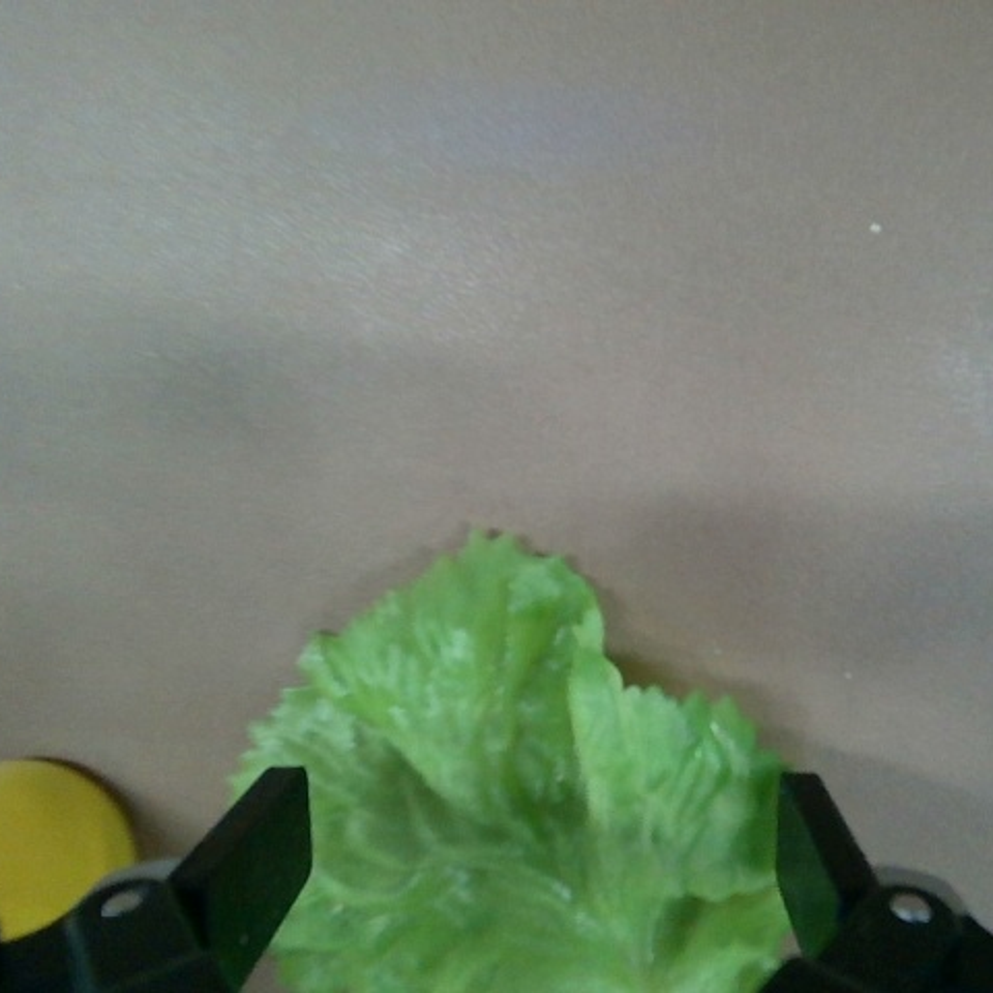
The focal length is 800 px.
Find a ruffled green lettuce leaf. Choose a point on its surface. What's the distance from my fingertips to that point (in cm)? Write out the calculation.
Where the fingertips would meet: pixel (550, 791), depth ≈ 16.4 cm
Ruffled green lettuce leaf: pixel (526, 797), depth ≈ 15.0 cm
Forward = object depth − fingertip depth = 15.0 − 16.4 = -1.4 cm
Right of the fingertips ≈ -0.4 cm
Down from the fingertips ≈ -0.4 cm
Total distance = √(forward² + right² + down²) = √((-1.4)² + (-0.4)² + (-0.4)²) = 1.5 cm
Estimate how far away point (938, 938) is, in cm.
9.9
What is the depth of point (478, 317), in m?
0.162
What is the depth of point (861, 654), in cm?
16.5
